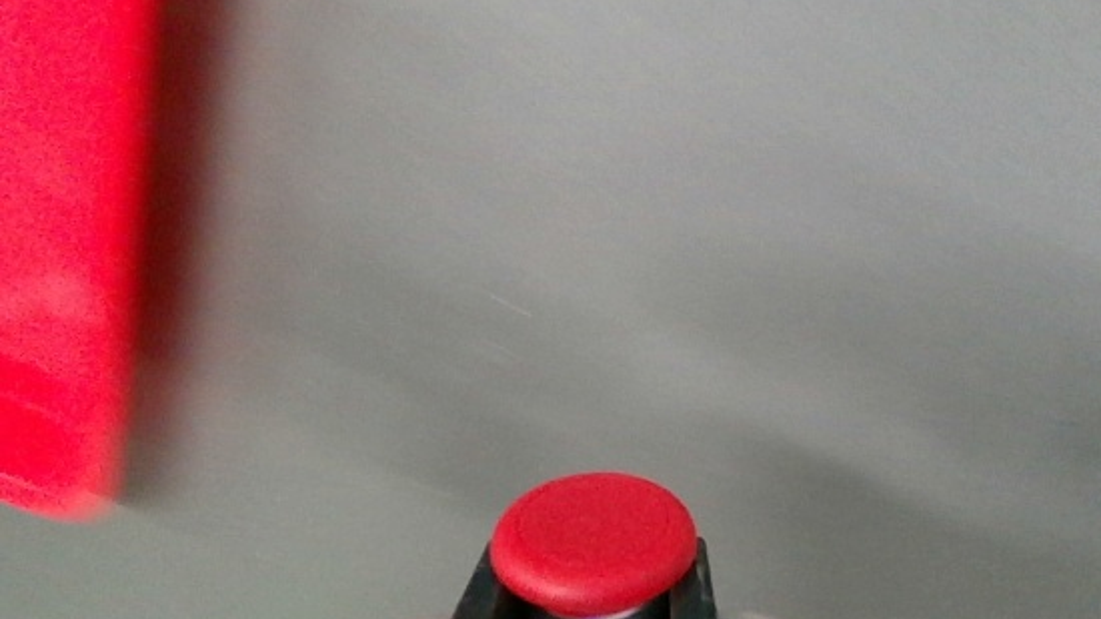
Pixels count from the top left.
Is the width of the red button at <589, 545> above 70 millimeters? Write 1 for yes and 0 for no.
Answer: 0
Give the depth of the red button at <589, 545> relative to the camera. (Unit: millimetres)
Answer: roughly 133 millimeters
